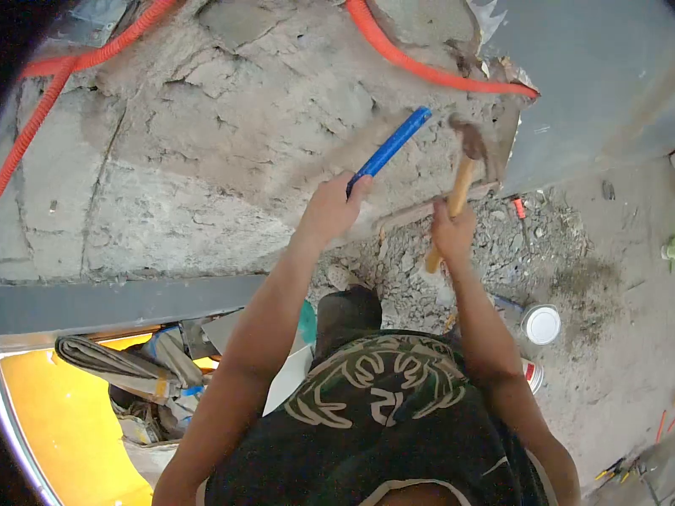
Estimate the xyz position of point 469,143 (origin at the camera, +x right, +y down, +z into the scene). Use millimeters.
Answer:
(180, -160, 309)

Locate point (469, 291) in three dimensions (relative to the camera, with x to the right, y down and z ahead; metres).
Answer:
(0.212, 0.061, 0.376)

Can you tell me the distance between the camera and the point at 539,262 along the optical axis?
3.320 ft

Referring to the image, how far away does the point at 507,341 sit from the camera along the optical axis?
336 millimetres

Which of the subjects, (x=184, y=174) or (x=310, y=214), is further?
(x=184, y=174)

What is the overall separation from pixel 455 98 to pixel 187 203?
64.4cm

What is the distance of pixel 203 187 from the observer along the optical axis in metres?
0.54

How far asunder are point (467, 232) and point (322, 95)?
0.33 metres

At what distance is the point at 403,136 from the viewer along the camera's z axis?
368 mm

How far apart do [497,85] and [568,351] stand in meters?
1.39

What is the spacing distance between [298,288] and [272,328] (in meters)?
0.07

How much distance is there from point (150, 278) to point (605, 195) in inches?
90.26

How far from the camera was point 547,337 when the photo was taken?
2.659 feet

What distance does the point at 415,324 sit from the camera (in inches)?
51.53

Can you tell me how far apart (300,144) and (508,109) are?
482mm

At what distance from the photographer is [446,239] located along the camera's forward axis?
1.311 feet

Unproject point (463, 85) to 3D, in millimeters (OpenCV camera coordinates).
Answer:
(203, -295, 339)

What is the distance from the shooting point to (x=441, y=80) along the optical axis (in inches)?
12.76

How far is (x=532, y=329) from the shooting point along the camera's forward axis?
864 millimetres
